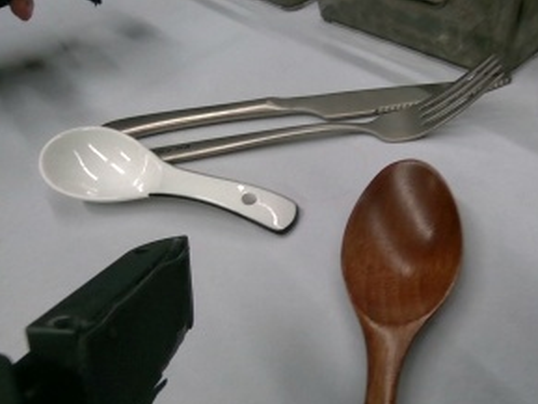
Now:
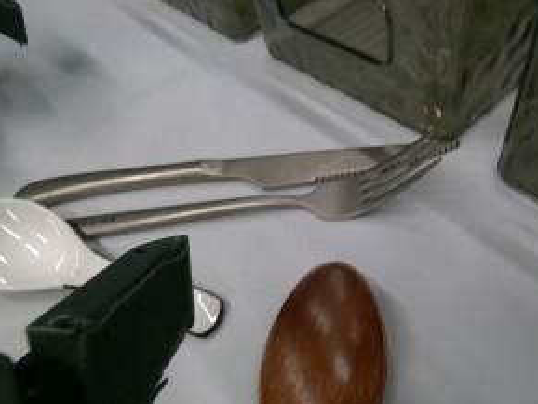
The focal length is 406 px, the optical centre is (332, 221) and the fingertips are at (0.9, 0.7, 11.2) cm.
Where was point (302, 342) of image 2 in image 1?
[380, 226]
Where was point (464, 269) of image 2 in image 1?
[525, 175]
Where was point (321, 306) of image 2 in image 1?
[396, 197]
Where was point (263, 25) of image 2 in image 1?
out of view
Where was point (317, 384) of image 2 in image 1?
[395, 263]
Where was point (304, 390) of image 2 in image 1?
[383, 268]
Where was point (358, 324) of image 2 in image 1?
[432, 212]
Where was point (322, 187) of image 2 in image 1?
[384, 116]
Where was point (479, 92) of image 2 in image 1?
[530, 31]
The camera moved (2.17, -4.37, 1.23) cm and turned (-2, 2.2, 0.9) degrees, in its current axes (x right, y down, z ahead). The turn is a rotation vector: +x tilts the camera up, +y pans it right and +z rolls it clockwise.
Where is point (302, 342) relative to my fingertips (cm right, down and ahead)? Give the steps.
Same point in image 1: (380, 226)
Lens distortion: small
Without the rotation = (380, 226) rotated by (2, -2.2, -0.9) degrees = (364, 211)
Disparity in y = 211 - 342 = -131 px
Pixels from centre = 211 - 221 = -10 px
Depth = (focal length * move down - pixels from centre * move ahead) / disparity = (406 * (-4.37) - (-10) * 1.23) / (-131) = (-1774.22 - (-12.3)) / (-131) = -1761.92 / (-131) = 13.4 cm
Right of the camera = (x - centre x) * depth / focal length = (302 - 332) * 13.4 / 406 = -1.0 cm
Down from the camera = (y - centre y) * depth / focal length = (342 - 221) * 13.4 / 406 = 4.0 cm
Offset = (right, down, depth) - fingertips = (-1.0, 4.0, 13.4) - (0.9, 0.7, 11.2) = (-1.9, 3.3, 2.2) cm
Is that point where the fingertips would close? no
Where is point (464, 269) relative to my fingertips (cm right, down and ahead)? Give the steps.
Same point in image 1: (525, 175)
Lens distortion: small
Without the rotation = (525, 175) rotated by (2, -2.2, -0.9) degrees = (506, 159)
Disparity in y = 159 - 269 = -110 px
Pixels from centre = 159 - 221 = -62 px
Depth = (focal length * move down - pixels from centre * move ahead) / disparity = (406 * (-4.37) - (-62) * 1.23) / (-110) = (-1774.22 - (-76.26)) / (-110) = -1697.96 / (-110) = 15.4 cm
Right of the camera = (x - centre x) * depth / focal length = (464 - 332) * 15.4 / 406 = 5.0 cm
Down from the camera = (y - centre y) * depth / focal length = (269 - 221) * 15.4 / 406 = 1.8 cm
Offset = (right, down, depth) - fingertips = (5.0, 1.8, 15.4) - (0.9, 0.7, 11.2) = (4.1, 1.1, 4.2) cm
Is that point where the fingertips would close? no
